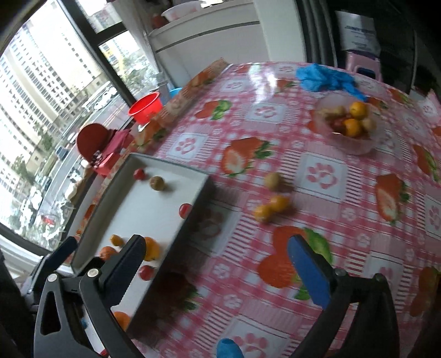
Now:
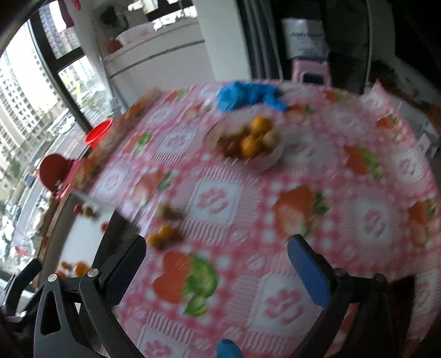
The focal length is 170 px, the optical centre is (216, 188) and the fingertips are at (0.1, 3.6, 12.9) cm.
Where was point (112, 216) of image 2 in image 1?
[204, 180]
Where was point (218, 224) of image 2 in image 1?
[330, 200]
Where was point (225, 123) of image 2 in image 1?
[326, 101]
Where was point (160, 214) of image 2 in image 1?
[265, 183]
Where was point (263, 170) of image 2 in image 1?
[361, 154]
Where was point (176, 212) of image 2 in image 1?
[284, 183]
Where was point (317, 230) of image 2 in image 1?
[403, 216]
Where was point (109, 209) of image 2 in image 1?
[194, 174]
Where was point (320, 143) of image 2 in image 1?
[397, 138]
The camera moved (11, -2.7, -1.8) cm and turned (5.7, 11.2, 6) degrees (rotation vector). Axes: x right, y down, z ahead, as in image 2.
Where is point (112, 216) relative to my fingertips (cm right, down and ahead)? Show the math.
Same point in image 1: (204, 180)
Lens distortion: too large to triangulate
Depth by eye ~ 23.2 cm
Right of the camera ~ -16.6 cm
Down from the camera ~ 4.4 cm
From the fingertips = (right, down, depth) - fingertips = (-16.6, 4.4, 23.2) - (0.1, 3.6, 12.9) = (-16.7, 0.8, 10.3) cm
Between the fingers? no
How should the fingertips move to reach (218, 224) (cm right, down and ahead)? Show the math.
Same point in image 1: (330, 200)
Lens distortion: too large to triangulate
Depth by eye ~ 22.6 cm
Right of the camera = (x - centre x) * depth / focal length = (218 - 216) * 22.6 / 170 = 0.3 cm
Down from the camera = (y - centre y) * depth / focal length = (224 - 188) * 22.6 / 170 = 4.8 cm
From the fingertips = (right, down, depth) - fingertips = (0.3, 4.8, 22.6) - (0.1, 3.6, 12.9) = (0.2, 1.2, 9.7) cm
Between the fingers? no
